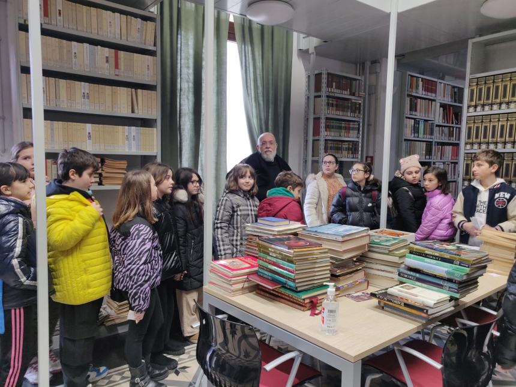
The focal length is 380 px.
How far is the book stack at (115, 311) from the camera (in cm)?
290.4
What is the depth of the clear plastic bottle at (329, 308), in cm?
141.5
